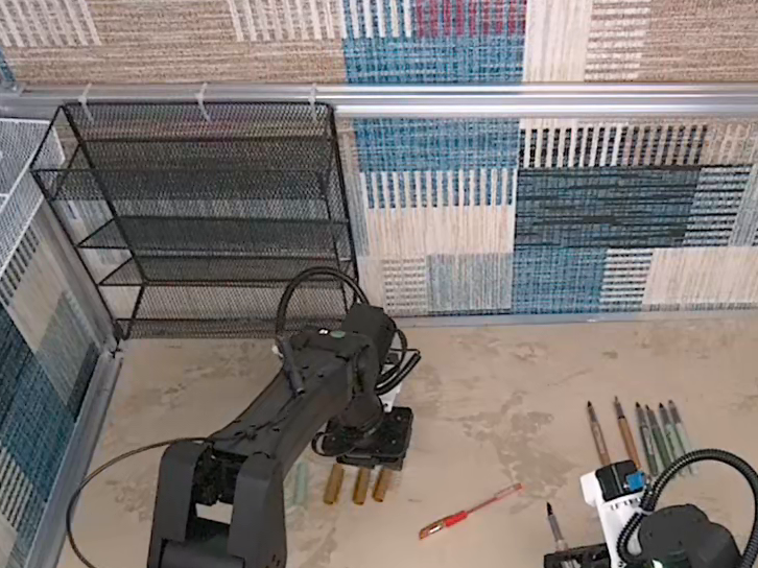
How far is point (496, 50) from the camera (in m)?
0.933
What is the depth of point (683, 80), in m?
0.965
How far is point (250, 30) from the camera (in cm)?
90.4
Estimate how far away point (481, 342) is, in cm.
119.9
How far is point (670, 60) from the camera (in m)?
0.948
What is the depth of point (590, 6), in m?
0.889
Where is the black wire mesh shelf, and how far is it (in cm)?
(238, 215), 111.4 cm
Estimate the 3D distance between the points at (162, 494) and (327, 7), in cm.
58.6
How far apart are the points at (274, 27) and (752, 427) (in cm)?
79.8
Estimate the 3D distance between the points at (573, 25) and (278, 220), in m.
0.476
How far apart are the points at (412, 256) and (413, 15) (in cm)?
35.8
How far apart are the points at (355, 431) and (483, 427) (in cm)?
26.0
